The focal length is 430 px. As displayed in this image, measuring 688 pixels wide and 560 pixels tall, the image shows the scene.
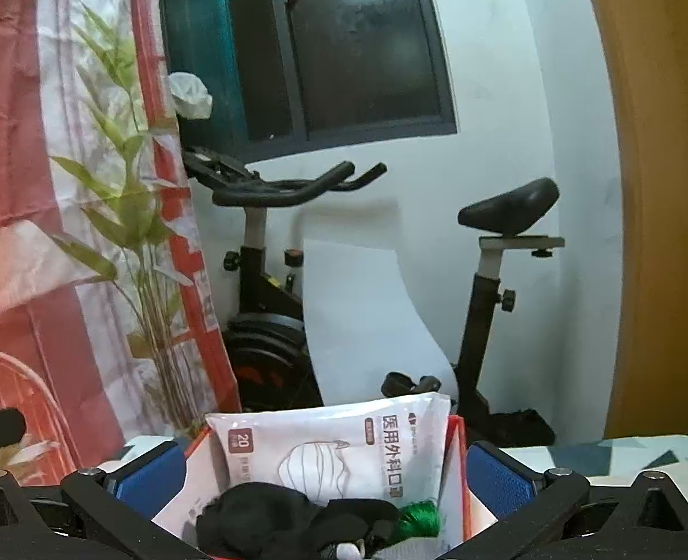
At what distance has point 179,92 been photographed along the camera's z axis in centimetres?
128.3

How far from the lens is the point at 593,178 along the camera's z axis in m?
0.772

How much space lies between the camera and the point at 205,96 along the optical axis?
1337 mm

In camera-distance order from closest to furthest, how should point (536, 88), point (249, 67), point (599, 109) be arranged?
1. point (599, 109)
2. point (536, 88)
3. point (249, 67)

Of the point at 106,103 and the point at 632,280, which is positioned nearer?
the point at 632,280

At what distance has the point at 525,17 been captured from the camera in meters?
0.982

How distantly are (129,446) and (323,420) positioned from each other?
449 millimetres

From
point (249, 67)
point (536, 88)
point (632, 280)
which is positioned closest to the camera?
point (632, 280)

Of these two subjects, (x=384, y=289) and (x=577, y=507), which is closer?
(x=577, y=507)

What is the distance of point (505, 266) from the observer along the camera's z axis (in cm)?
118.6

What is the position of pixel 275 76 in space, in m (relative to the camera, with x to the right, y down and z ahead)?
(-0.227, -0.716, 1.373)

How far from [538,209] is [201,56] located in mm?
1340

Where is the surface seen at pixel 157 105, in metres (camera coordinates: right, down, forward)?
(-0.397, -0.395, 0.832)

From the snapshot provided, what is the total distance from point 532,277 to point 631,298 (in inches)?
22.92

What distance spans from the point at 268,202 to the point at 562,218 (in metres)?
0.784

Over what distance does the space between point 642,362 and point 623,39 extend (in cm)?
52.2

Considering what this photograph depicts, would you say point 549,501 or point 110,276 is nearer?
point 549,501

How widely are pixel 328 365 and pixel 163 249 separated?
458 mm

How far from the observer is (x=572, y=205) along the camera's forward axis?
0.954 m

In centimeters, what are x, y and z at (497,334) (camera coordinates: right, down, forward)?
(45.9, 15.2, 123.1)

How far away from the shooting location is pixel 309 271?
1049mm

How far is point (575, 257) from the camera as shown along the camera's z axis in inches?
38.23

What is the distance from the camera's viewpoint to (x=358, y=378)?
98.6 centimetres
